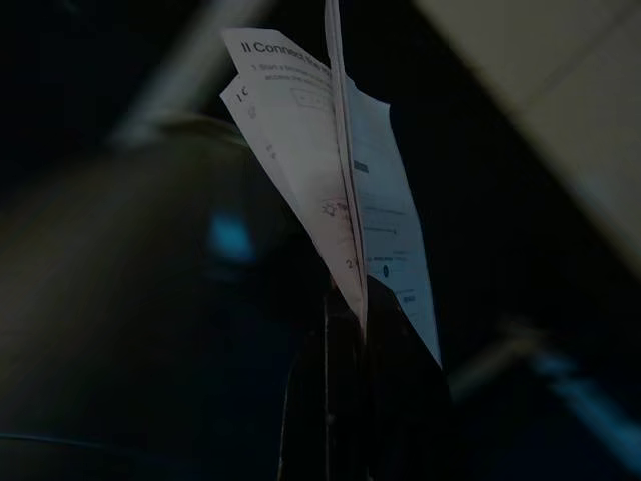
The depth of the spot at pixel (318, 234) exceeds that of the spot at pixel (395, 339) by 2.1 centimetres.
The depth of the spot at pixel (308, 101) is 12.1 centimetres.
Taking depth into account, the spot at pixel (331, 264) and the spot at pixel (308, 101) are 5.5 centimetres apart.
